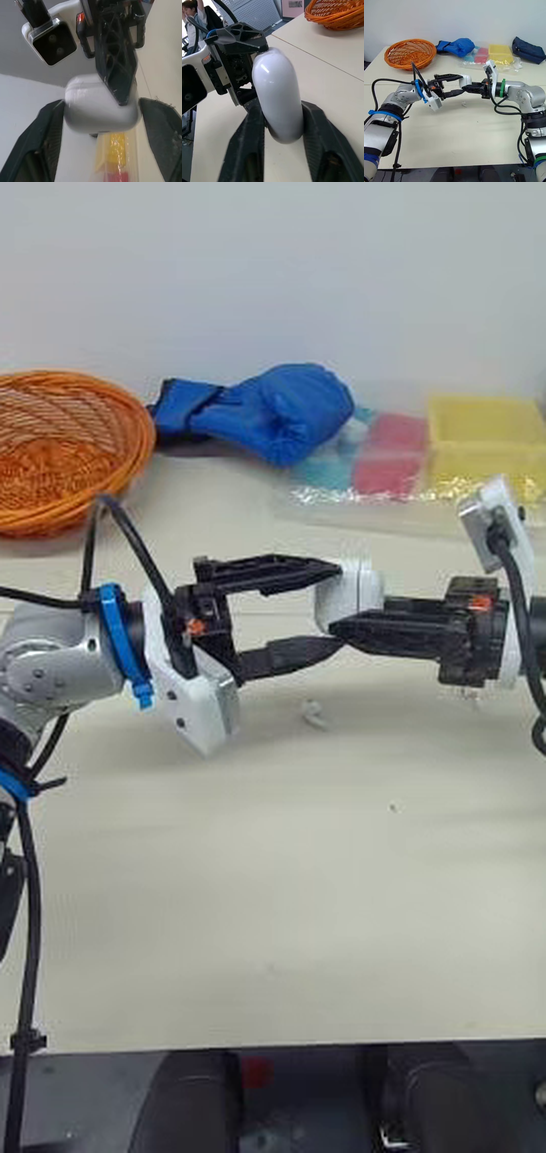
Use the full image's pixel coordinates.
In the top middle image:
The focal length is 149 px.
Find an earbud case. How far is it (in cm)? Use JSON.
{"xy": [277, 95], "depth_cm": 6.9}
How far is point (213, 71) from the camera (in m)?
0.165
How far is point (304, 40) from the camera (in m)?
0.475
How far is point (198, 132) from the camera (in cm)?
38.8
